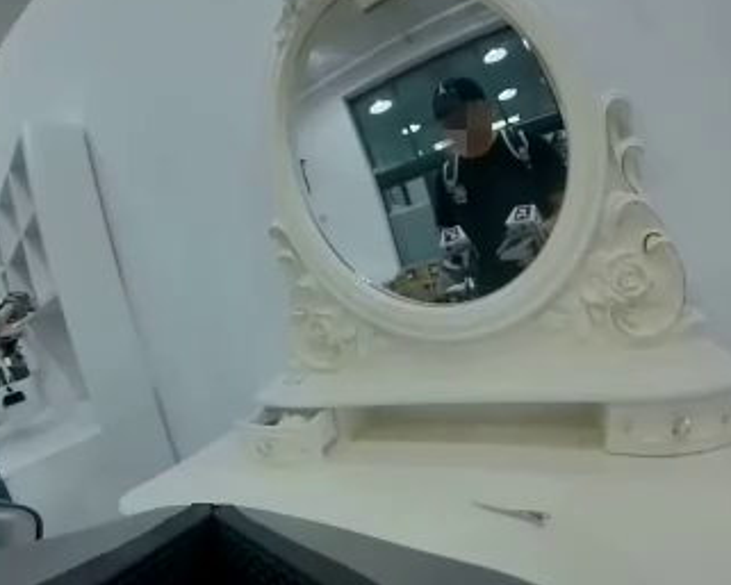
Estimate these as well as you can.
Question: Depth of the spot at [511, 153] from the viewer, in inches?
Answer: 21.5 in.

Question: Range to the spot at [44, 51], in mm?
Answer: 1042 mm.

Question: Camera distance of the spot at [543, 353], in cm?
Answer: 53.4 cm.

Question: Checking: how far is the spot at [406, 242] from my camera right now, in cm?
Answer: 63.4 cm.

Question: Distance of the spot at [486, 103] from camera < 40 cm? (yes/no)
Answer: No.

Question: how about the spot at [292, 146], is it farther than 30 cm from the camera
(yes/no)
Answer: Yes.

